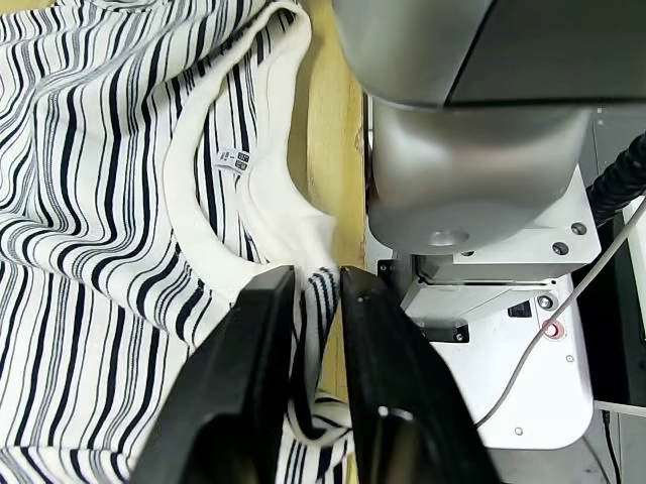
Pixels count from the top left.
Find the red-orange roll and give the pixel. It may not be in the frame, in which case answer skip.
skip
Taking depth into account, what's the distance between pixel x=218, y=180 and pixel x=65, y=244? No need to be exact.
7 centimeters
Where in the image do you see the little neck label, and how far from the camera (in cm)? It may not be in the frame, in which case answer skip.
x=237, y=160, 15 centimeters
